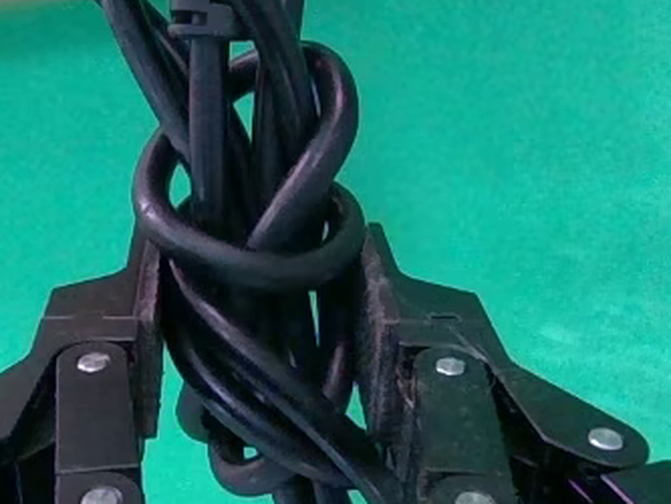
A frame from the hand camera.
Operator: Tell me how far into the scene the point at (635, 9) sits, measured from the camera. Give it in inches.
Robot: Maybe 12.6 in.
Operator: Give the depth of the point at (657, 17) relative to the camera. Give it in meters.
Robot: It's 0.318 m away.
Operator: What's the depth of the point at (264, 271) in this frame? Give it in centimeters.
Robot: 14.1 cm from the camera.
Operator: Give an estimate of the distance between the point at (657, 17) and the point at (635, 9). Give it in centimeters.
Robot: It comes to 0.8 cm.
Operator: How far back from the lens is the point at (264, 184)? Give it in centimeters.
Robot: The point at (264, 184) sits about 15.1 cm away.
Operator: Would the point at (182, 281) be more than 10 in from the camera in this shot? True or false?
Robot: false
